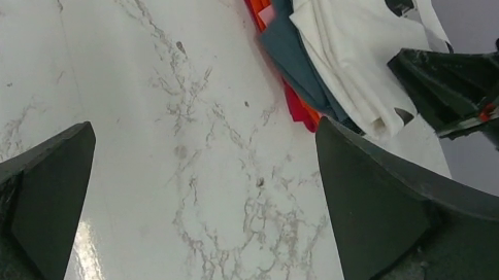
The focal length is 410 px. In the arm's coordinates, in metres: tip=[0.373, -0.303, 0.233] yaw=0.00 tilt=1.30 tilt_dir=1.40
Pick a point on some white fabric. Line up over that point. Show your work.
White fabric: pixel (352, 34)
Where the gripper would land: (67, 190)
Error right in the image ≈ 0.241 m
Error up in the image ≈ 0.157 m
Image right, in the arm's axes = (cos(yaw), sin(yaw)) = (cos(0.00), sin(0.00)) = (1.000, 0.000)
Image up, in the arm's axes = (-sin(yaw), cos(yaw)) = (0.000, 1.000)
Move = error right · image right + error up · image up = 0.241 · (1.000, 0.000) + 0.157 · (0.000, 1.000) = (0.241, 0.157) m
New position = tip + move = (0.373, -0.303) + (0.241, 0.157) = (0.614, -0.146) m
Distance to move = √(0.241² + 0.157²) = 0.288 m
Lined up before the move (within 0.02 m)? 0.288 ≥ 0.02, so no
